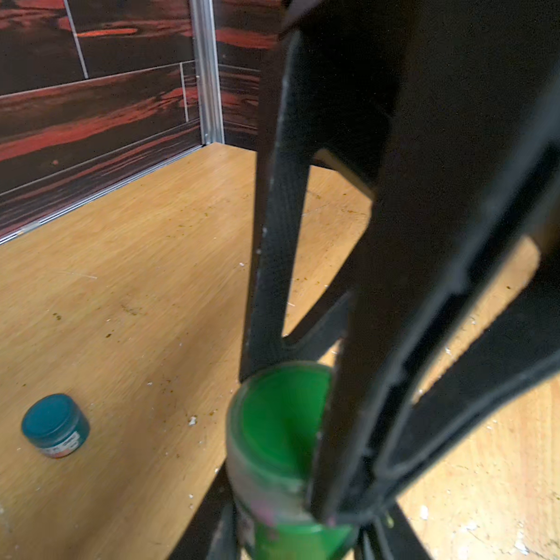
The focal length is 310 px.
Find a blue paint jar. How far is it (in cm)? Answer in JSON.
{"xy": [55, 426], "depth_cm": 22.1}
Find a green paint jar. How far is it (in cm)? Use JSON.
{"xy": [257, 446], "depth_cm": 6.4}
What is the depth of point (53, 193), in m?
0.498
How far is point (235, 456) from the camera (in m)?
0.065
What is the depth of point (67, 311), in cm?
34.3
